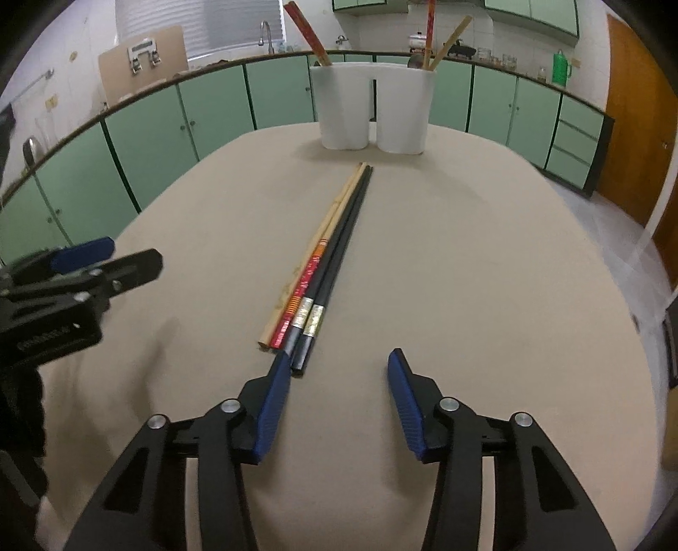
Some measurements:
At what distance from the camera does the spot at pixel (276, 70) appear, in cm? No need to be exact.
119 cm
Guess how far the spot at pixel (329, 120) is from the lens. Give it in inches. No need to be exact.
11 in
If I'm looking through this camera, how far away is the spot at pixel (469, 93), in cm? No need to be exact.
145 cm
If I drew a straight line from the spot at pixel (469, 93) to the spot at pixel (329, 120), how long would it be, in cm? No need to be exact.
207 cm
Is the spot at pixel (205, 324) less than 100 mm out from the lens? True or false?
false
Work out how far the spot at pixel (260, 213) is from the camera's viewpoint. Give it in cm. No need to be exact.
22 cm
